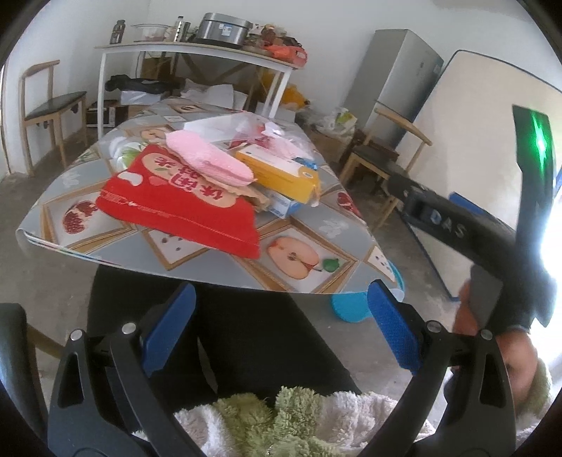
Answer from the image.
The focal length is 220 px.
Say whether the point at 286,188 is located less than 0.7 meters from the camera that shot this. -> yes
Please estimate how far the point at 286,188 lies from the point at 356,353. Give it in metres. Roughly is fine. -> 0.72
Figure out whether the point at 356,353 or the point at 389,89 is nearer the camera. -> point at 356,353
As seen in the photo, which lies farther from the camera: the point at 359,384 or the point at 167,338? -> point at 359,384
Report the depth value at the point at 273,356. Give it in metres. Roughly is fine. -> 0.21
Tell me how far it is between the point at 131,229 and the point at 167,338. Give it in metres. Roughly is fine. -> 0.19
